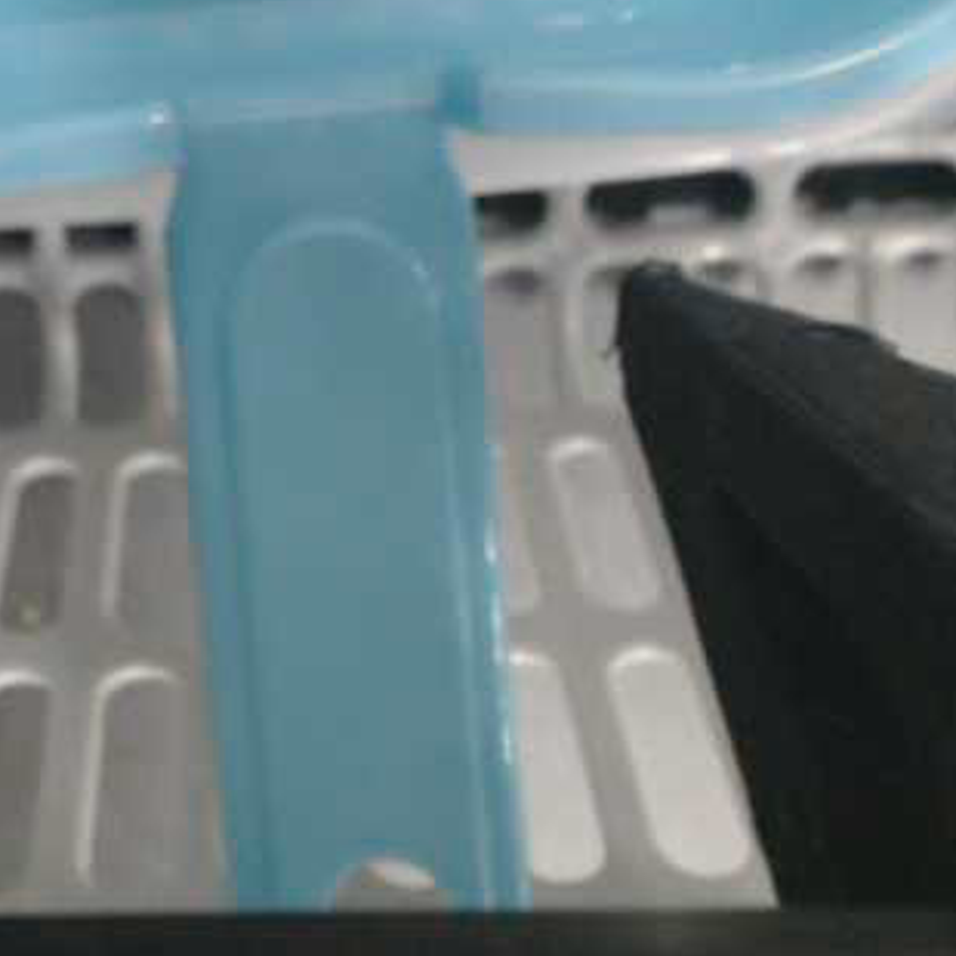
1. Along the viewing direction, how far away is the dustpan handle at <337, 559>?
163 mm
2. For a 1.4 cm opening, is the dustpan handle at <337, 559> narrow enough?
No
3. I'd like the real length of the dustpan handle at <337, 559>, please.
66 mm
